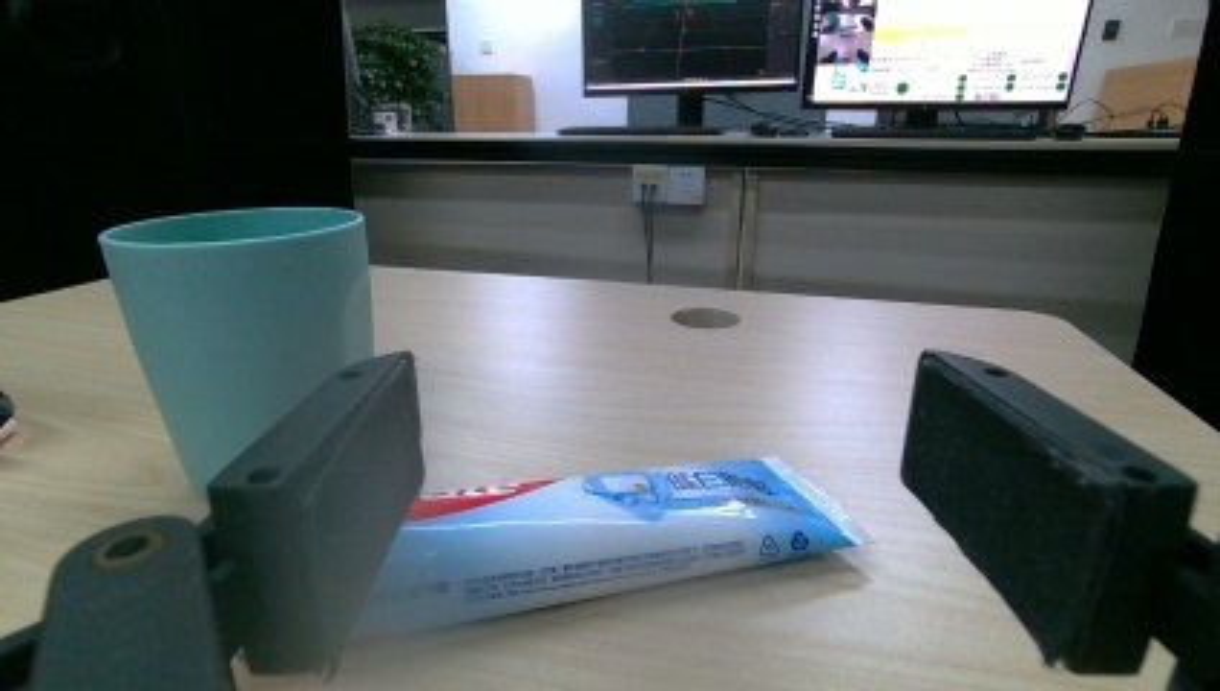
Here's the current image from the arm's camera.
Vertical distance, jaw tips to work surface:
4 in
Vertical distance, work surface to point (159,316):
3 in
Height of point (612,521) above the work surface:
1 in
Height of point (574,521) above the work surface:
1 in
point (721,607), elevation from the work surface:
0 in
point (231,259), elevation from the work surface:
4 in
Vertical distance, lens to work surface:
5 in
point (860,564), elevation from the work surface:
0 in
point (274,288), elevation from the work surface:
3 in
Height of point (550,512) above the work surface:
1 in
